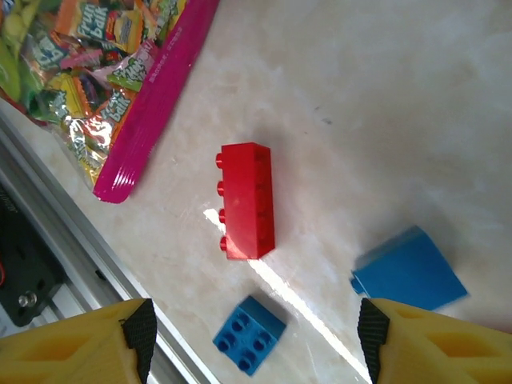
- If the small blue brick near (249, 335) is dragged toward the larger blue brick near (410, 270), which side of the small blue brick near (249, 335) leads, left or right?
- right
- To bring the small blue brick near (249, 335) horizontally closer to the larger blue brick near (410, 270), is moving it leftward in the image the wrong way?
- yes
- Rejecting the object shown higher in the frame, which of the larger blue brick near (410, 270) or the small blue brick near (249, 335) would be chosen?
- the small blue brick
